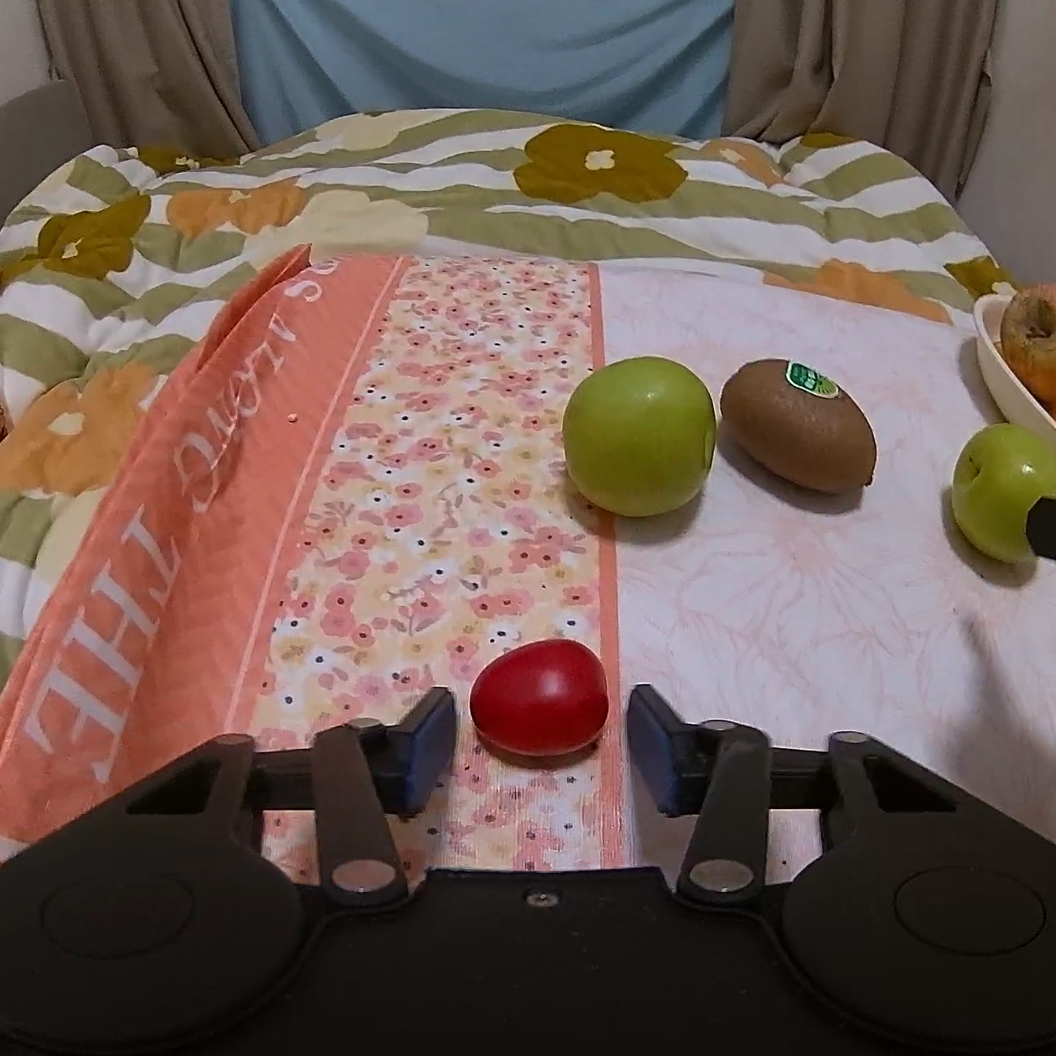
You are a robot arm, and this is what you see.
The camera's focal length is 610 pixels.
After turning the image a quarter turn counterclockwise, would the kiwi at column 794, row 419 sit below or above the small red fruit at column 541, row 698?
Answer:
Above.
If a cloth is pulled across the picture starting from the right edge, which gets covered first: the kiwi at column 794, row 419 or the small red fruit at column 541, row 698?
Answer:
The kiwi.
